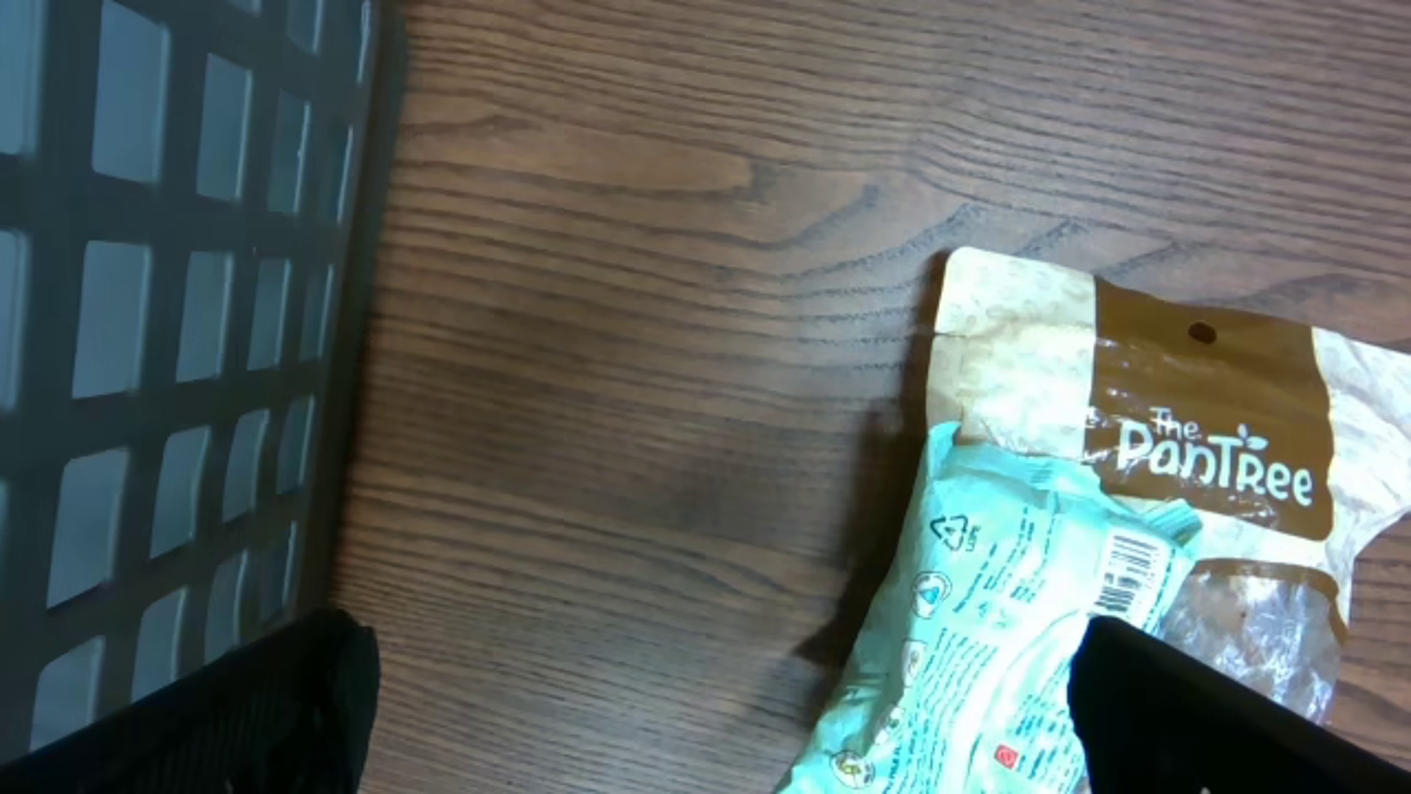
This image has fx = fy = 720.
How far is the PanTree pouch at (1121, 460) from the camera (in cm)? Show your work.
True span ≈ 12.8 cm
Endpoints: (929, 399), (1368, 540)
Span in pixels = sqrt((1368 - 929)^2 + (540 - 399)^2) = 461 px
Depth = focal length * true span / span in pixels = 720 * 12.8 / 461 = 20.0 cm
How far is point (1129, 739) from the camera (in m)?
0.079
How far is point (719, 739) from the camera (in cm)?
24.7
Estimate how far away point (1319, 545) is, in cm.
19.2
